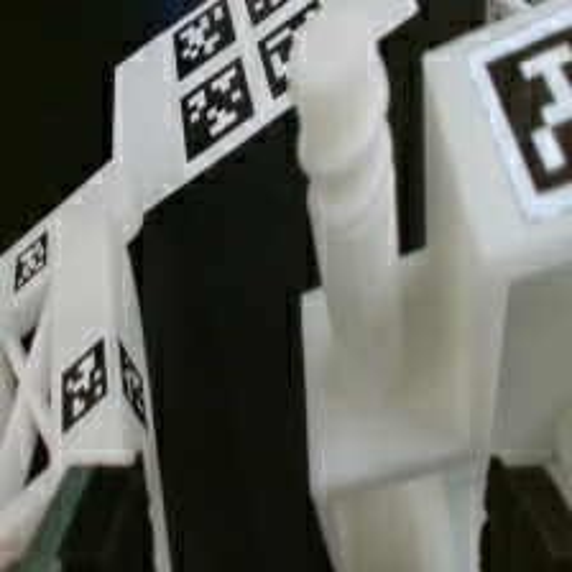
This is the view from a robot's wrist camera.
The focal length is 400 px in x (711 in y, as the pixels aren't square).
Quick one: depth of point (282, 532)?
(A) 153 millimeters
(B) 247 millimeters
A
camera to point (305, 460) longer than camera to point (14, 72)?
(A) No
(B) Yes
A
Point (128, 312) — depth?
(A) 143 millimeters
(B) 102 millimeters
(C) 201 millimeters
(D) 72 millimeters
C
does point (149, 248) sit further than 600 millimeters away from the lens
(A) Yes
(B) No
B
Tell me whether point (455, 52) is closer to the camera than point (420, 180).
(A) Yes
(B) No
A
Tell me how far it is between point (455, 52) and point (282, 532).
(A) 114 millimeters
(B) 227 millimeters
A
